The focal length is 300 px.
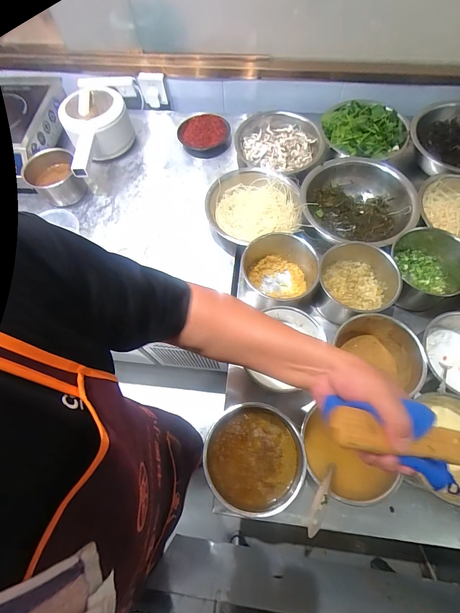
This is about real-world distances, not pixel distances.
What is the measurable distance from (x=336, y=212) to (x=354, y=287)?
22.1 cm

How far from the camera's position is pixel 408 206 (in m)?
0.748

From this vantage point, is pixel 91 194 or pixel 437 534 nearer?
pixel 437 534

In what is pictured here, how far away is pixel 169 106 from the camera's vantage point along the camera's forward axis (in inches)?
42.63

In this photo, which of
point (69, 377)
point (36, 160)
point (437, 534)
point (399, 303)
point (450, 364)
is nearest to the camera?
point (69, 377)

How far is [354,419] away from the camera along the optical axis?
0.276 m

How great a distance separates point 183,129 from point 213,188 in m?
0.300

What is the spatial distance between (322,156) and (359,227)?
0.803 feet

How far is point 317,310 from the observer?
740mm

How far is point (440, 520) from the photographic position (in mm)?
560

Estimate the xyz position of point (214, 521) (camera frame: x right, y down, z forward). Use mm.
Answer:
(-63, 865, 1199)

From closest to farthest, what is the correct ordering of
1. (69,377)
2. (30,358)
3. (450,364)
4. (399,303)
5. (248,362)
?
(30,358)
(69,377)
(248,362)
(450,364)
(399,303)

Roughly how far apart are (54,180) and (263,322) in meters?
0.872

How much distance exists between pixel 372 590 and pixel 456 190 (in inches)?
40.17

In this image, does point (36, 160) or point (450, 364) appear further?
point (36, 160)

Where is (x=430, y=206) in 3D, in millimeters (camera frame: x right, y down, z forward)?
(537, -268, 799)

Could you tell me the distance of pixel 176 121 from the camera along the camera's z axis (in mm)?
1077

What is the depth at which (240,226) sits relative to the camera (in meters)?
0.795

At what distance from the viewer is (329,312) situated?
719 millimetres

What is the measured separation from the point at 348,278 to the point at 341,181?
0.291 meters

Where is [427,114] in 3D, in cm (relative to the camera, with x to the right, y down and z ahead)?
(59.1, -57.4, 89.2)

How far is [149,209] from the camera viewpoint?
879 millimetres

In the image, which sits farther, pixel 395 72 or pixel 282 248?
pixel 395 72
